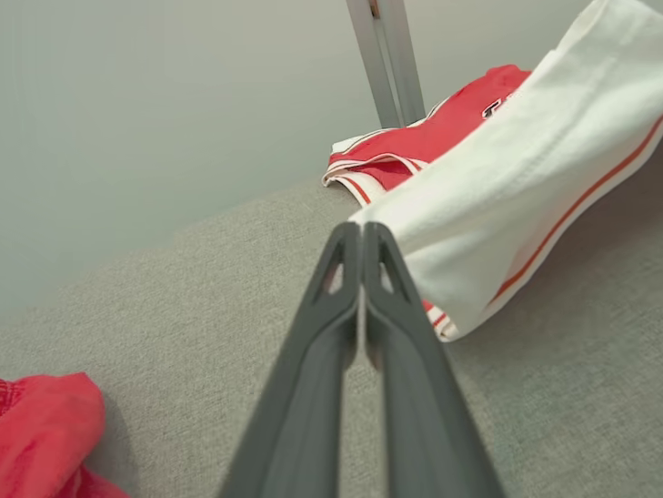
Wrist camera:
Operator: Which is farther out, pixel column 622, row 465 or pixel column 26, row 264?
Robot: pixel column 26, row 264
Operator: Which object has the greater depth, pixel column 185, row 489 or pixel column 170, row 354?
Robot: pixel column 170, row 354
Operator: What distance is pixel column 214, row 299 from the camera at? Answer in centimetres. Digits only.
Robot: 30.6
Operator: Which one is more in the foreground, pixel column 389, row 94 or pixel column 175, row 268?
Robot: pixel column 175, row 268
